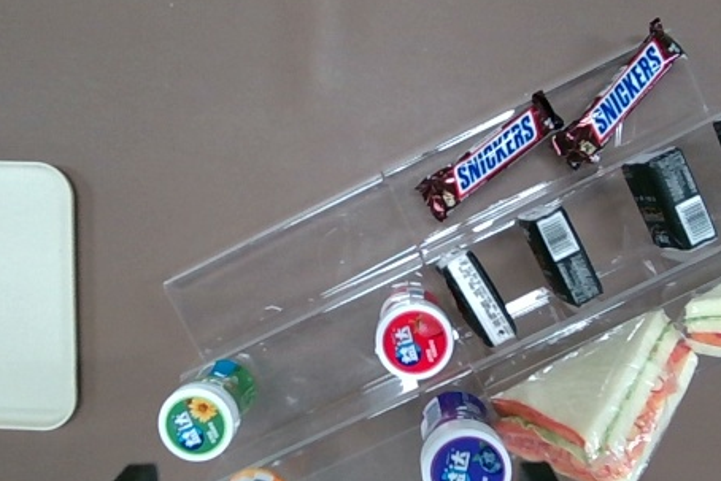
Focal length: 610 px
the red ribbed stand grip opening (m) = not in frame
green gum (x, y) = [202, 415]
